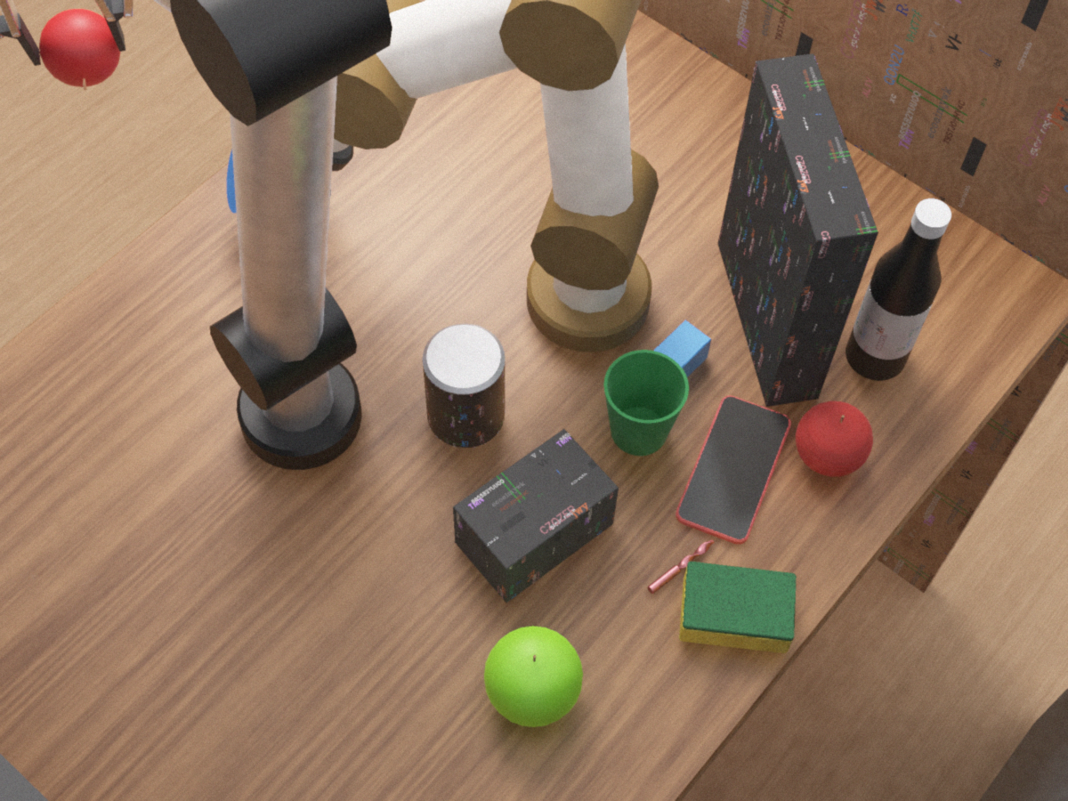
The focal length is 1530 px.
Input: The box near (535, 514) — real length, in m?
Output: 0.14m.
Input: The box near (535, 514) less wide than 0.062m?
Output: No.
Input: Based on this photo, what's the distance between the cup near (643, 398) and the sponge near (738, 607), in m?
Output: 0.23m.
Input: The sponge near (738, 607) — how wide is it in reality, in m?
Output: 0.10m.
